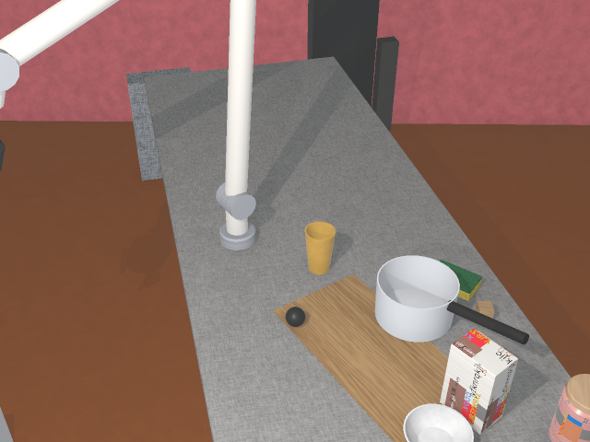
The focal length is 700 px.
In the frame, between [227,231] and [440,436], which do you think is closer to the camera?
[440,436]

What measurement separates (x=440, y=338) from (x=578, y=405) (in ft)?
1.13

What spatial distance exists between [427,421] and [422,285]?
36.6 centimetres

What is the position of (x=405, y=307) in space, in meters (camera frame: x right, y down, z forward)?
(0.220, 0.172, 1.409)

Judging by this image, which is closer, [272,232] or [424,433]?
[424,433]

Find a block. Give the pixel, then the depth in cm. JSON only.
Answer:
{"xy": [485, 308], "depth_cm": 150.1}

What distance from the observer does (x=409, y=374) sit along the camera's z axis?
1.39 metres

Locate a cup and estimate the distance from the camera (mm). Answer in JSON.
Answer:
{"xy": [319, 246], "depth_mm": 1569}

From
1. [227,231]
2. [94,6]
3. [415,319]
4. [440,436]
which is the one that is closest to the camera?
[94,6]

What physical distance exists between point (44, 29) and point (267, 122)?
111.1 cm

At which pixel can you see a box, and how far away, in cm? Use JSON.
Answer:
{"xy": [477, 379], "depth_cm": 122.3}

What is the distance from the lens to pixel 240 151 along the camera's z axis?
1.56 meters

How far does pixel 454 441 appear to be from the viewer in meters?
1.26

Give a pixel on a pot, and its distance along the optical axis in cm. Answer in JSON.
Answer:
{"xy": [426, 292], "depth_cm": 157.7}

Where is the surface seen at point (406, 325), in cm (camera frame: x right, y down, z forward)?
(22.6, 21.3, 143.8)

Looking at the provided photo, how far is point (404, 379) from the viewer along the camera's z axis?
4.526 ft

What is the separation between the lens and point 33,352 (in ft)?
8.83

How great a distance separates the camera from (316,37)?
2777mm

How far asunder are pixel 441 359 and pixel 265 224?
0.58 metres

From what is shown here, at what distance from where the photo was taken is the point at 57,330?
2787 millimetres

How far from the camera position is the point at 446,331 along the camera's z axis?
4.865 feet
